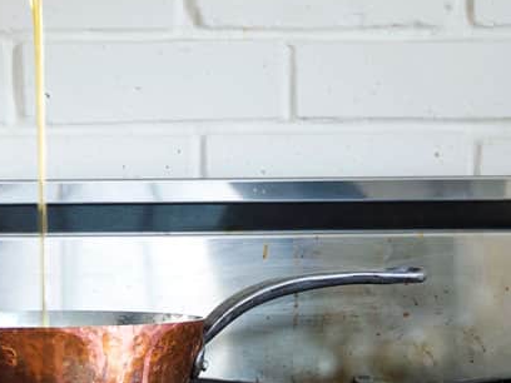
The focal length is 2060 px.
[request] Checking: how far is the stainless steel pot handle at pixel (293, 287) from my camera right now? A rough figure will do. Use a full sentence.
[reply] The distance between the lens and the stainless steel pot handle at pixel (293, 287) is 4 feet.
